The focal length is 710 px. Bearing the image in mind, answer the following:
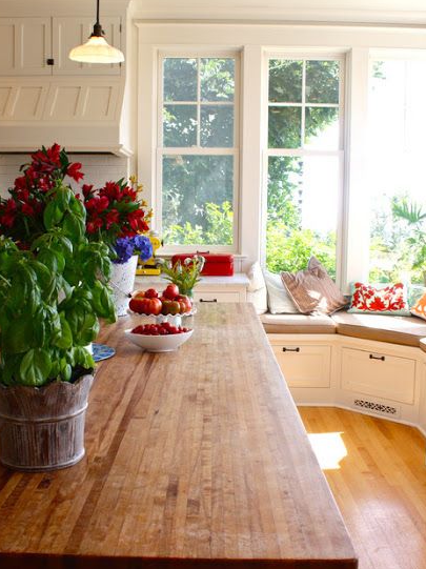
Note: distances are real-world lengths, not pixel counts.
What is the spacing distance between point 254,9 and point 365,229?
76.5 inches

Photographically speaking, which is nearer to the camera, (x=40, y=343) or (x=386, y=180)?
(x=40, y=343)

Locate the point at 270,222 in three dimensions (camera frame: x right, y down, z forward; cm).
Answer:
(48, -52, 593)

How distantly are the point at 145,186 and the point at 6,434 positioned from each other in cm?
465

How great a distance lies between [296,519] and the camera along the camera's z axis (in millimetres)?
1127

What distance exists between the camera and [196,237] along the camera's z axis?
5.94 m

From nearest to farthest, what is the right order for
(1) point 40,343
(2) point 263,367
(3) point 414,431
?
(1) point 40,343 → (2) point 263,367 → (3) point 414,431

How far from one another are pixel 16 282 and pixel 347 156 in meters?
5.04

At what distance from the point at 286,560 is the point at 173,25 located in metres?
5.21

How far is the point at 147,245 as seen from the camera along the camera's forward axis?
9.47 feet

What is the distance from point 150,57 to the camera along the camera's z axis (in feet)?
18.7

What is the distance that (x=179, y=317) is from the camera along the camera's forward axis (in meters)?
2.64

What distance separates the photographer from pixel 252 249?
581cm

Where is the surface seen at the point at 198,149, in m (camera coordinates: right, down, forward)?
(-0.12, -1.11, 5.89)

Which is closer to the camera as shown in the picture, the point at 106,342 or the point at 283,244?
the point at 106,342

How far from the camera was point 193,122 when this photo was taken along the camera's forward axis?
5.90 m

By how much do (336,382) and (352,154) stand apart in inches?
73.2

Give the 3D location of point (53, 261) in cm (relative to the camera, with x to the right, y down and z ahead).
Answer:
(-26, -4, 117)

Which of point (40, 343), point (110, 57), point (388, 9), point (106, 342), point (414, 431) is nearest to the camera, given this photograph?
point (40, 343)

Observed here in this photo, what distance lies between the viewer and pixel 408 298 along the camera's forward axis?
18.4ft

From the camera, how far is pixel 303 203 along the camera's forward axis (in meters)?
5.94

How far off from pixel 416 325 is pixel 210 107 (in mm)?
2417

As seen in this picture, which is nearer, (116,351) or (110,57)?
(116,351)
